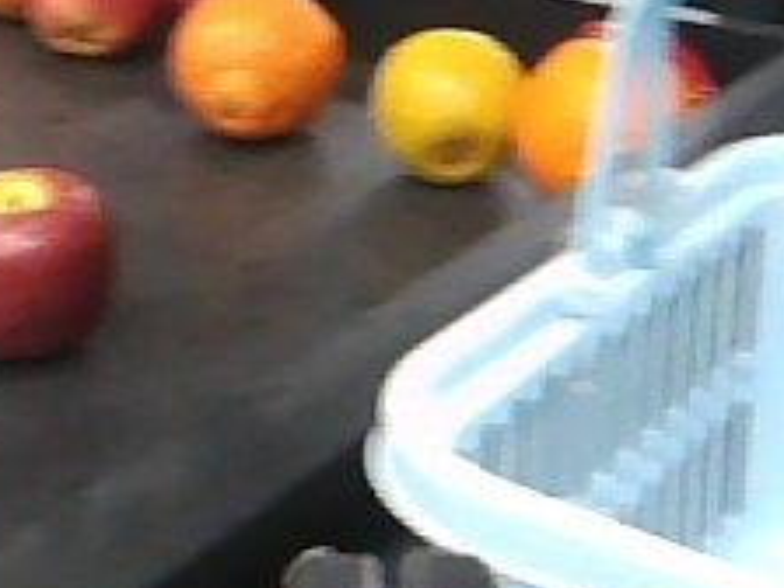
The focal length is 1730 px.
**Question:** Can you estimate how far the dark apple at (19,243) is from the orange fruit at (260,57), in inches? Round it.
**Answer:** 11 inches

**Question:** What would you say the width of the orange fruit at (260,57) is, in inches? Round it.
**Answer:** 4 inches

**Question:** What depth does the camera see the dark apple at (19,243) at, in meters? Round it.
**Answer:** 0.71 meters

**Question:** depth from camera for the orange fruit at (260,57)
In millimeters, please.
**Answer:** 966 millimeters

